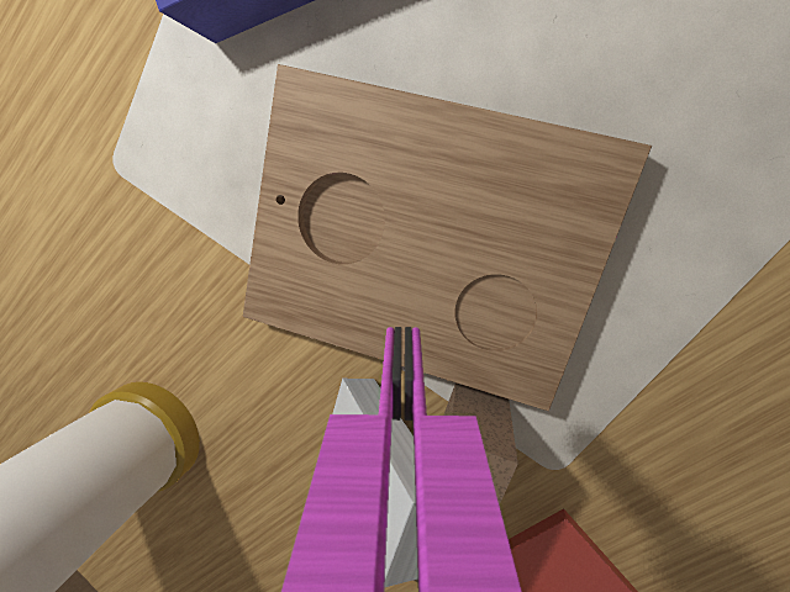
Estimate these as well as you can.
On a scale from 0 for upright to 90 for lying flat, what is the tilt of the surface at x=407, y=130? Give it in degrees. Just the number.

90

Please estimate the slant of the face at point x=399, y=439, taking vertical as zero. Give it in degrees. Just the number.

0

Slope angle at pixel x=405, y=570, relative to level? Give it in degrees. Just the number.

37

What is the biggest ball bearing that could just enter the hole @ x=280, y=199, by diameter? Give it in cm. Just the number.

0.6

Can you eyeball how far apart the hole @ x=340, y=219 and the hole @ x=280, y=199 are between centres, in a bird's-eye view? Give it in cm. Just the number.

4.0

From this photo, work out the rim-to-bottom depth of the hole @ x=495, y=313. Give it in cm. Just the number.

0.4

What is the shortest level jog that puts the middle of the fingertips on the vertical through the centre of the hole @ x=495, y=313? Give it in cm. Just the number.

4.0

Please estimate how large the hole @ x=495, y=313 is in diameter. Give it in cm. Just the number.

4.7

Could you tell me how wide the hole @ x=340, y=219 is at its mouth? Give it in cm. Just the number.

5.5

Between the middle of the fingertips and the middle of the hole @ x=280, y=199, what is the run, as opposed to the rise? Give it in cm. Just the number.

10.8

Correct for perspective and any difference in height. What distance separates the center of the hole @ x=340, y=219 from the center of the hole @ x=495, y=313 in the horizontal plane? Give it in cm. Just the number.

10.8

